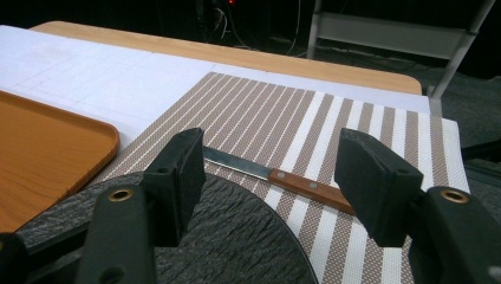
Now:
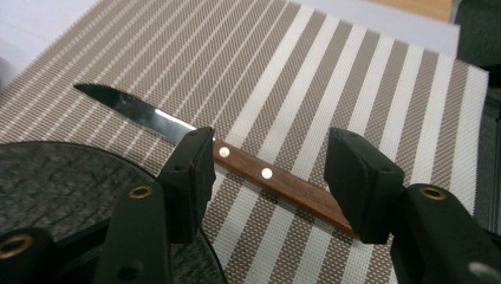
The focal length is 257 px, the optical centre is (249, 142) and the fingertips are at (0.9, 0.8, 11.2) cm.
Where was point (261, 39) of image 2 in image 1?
[292, 111]
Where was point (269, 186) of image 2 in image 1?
[316, 194]
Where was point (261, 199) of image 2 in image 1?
[310, 206]
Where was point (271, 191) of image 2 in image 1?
[317, 197]
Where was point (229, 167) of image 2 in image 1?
[285, 184]
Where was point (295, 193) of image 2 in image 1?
[336, 197]
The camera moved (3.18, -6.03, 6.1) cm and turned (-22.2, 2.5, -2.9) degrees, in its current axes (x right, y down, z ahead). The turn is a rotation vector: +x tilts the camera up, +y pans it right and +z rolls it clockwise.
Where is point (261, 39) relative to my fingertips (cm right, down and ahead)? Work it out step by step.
In image 1: (292, 111)
Lens distortion: small
Without the rotation = (292, 111) rotated by (22.2, -2.5, 2.9) degrees = (290, 2)
Disparity in y = 2 - 39 = -37 px
Pixels from centre = 2 - 142 = -140 px
Depth = (focal length * move down - pixels from centre * move ahead) / disparity = (257 * (-6.03) - (-140) * 6.1) / (-37) = (-1549.71 - (-854)) / (-37) = -695.71 / (-37) = 18.8 cm
Right of the camera = (x - centre x) * depth / focal length = (261 - 249) * 18.8 / 257 = 0.9 cm
Down from the camera = (y - centre y) * depth / focal length = (39 - 142) * 18.8 / 257 = -7.5 cm
Offset = (right, down, depth) - fingertips = (0.9, -7.5, 18.8) - (0.9, 0.8, 11.2) = (0.0, -8.3, 7.6) cm
Between the fingers? no
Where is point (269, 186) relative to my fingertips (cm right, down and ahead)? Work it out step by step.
In image 1: (316, 194)
Lens distortion: small
Without the rotation = (316, 194) rotated by (22.2, -2.5, 2.9) degrees = (304, 96)
Disparity in y = 96 - 186 = -90 px
Pixels from centre = 96 - 142 = -46 px
Depth = (focal length * move down - pixels from centre * move ahead) / disparity = (257 * (-6.03) - (-46) * 6.1) / (-90) = (-1549.71 - (-280.6)) / (-90) = -1269.11 / (-90) = 14.1 cm
Right of the camera = (x - centre x) * depth / focal length = (269 - 249) * 14.1 / 257 = 1.1 cm
Down from the camera = (y - centre y) * depth / focal length = (186 - 142) * 14.1 / 257 = 2.4 cm
Offset = (right, down, depth) - fingertips = (1.1, 2.4, 14.1) - (0.9, 0.8, 11.2) = (0.2, 1.6, 2.9) cm
Between the fingers? no
